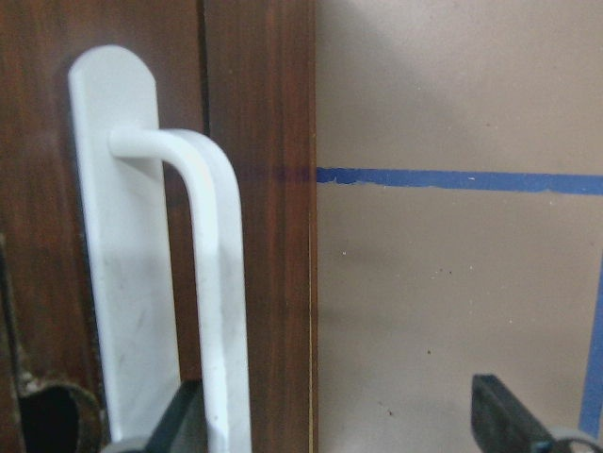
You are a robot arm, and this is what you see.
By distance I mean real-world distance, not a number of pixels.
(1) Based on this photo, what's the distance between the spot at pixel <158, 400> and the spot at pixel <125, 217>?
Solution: 6.0 centimeters
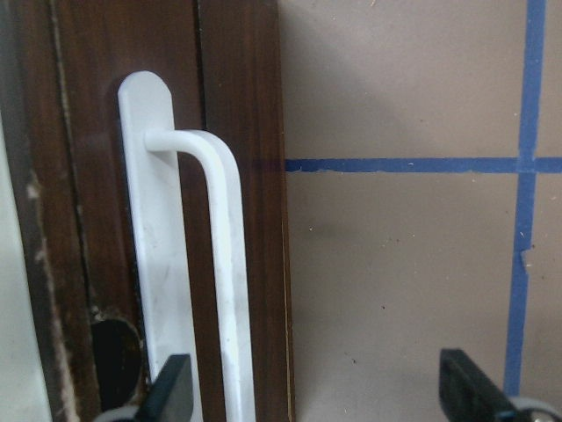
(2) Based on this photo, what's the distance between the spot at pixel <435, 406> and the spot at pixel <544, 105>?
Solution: 22.1 centimeters
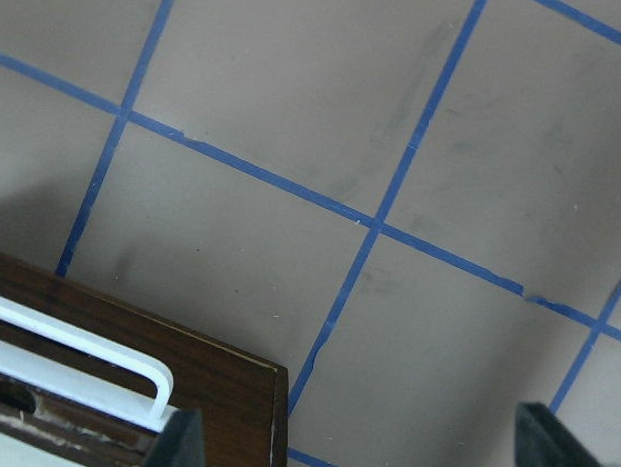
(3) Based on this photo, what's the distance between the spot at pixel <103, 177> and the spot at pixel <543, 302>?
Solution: 42.5 centimeters
